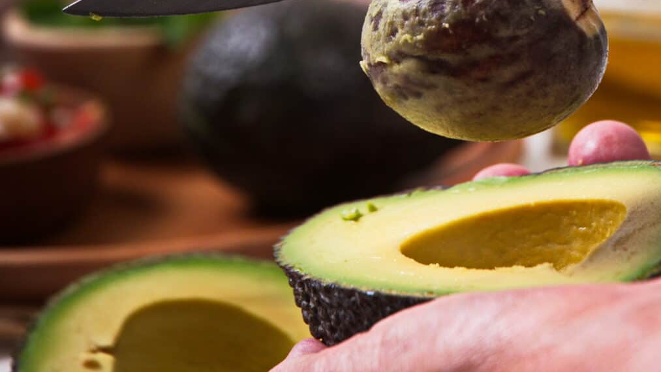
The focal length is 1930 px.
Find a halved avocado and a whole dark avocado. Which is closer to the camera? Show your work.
Halved avocado: at (500, 239), depth ≈ 39.3 cm
Whole dark avocado: at (297, 109), depth ≈ 62.1 cm
Comparison: 39.3 < 62.1
Closer: halved avocado
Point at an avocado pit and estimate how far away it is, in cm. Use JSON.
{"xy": [484, 38], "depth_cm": 35.8}
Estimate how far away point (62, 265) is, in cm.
56.3
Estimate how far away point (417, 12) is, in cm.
36.2
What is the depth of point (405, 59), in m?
0.365
